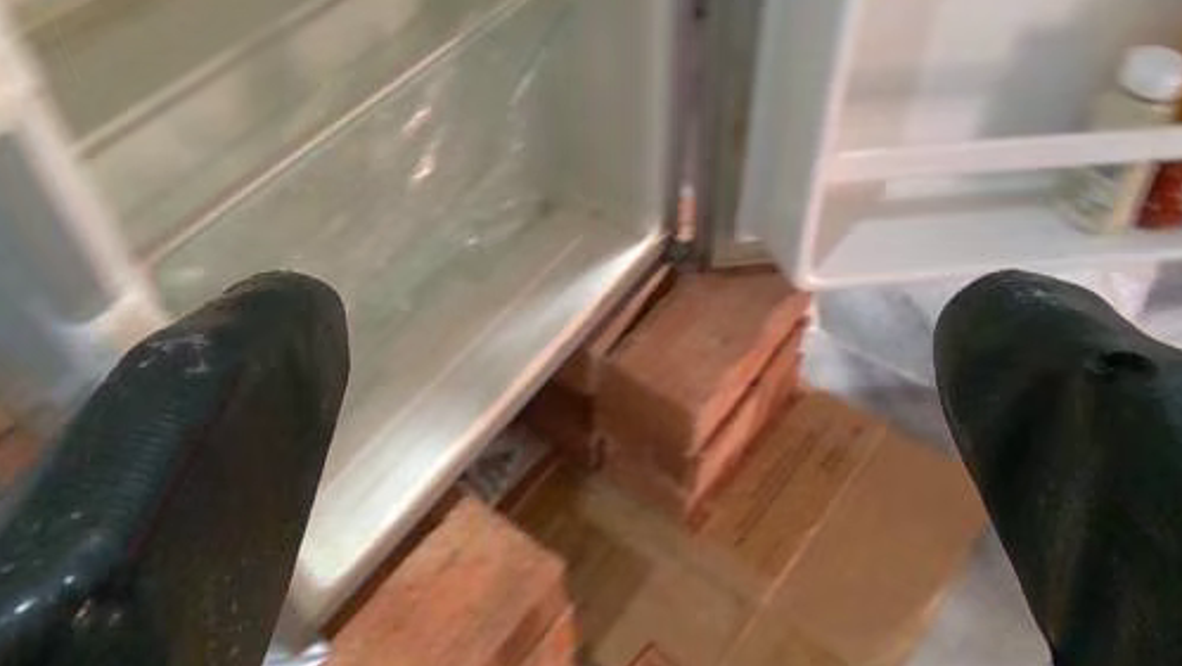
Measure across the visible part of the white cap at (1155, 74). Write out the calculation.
Real size ≈ 3.6 cm
Edges: (1147, 101), (1165, 47)
Size in pixels = √((1165 − 1147)² + (101 − 47)²) = 57 px
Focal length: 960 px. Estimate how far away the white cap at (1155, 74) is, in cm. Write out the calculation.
Distance = focal length × real size ÷ size in pixels = 960 × 3.6 ÷ 57 = 60.6 cm
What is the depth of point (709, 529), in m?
0.886
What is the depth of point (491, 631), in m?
0.632
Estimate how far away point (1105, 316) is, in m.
0.084
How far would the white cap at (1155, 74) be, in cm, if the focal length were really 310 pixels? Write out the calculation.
Distance = focal length × real size ÷ size in pixels = 310 × 3.6 ÷ 57 = 19.6 cm
